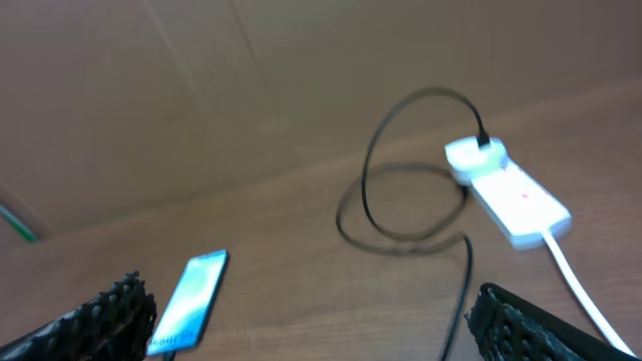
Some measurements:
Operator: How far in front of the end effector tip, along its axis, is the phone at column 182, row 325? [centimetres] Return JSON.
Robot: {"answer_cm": 22.7}
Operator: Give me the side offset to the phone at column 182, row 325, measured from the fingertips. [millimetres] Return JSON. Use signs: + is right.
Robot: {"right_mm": -177}
